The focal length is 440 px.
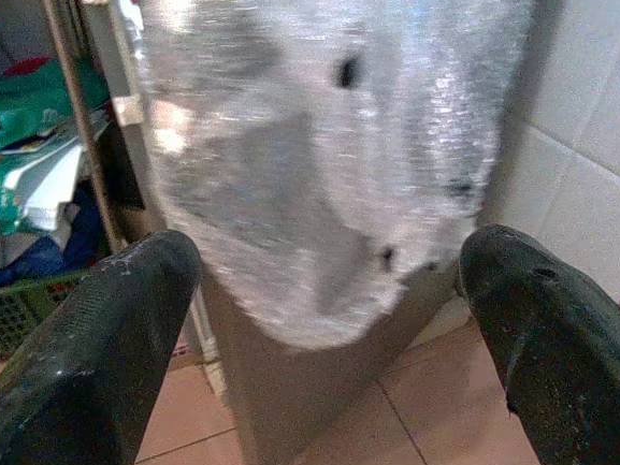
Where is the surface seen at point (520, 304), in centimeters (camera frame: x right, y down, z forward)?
(3.8, 1.3, 7.9)

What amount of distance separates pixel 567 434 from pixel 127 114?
0.571 metres

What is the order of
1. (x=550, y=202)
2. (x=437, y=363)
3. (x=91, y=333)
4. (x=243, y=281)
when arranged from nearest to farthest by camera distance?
(x=91, y=333)
(x=243, y=281)
(x=550, y=202)
(x=437, y=363)

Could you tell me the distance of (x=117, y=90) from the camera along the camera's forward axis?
20.52 inches

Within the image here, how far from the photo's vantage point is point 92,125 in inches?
29.01

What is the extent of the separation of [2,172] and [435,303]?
80.8cm

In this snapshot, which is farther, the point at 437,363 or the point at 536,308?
the point at 437,363

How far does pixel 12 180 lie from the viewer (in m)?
0.644

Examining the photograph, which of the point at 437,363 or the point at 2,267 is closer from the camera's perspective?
the point at 2,267

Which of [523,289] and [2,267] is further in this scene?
[2,267]

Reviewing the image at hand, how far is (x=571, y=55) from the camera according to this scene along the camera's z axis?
641 mm

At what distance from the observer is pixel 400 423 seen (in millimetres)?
844

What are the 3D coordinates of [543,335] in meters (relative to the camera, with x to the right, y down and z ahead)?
(0.038, 0.017, 0.072)

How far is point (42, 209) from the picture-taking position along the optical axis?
2.166 feet

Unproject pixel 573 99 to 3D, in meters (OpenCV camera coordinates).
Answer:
(0.390, -0.198, 0.655)

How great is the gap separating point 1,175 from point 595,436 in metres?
0.787

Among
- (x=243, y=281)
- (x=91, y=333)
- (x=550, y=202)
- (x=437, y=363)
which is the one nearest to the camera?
(x=91, y=333)

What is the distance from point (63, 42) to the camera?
0.606 metres

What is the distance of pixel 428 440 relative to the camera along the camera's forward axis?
2.699ft

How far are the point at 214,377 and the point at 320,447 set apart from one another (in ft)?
0.788

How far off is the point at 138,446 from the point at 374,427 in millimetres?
848

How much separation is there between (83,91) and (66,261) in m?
0.320

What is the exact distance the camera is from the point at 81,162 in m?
0.717
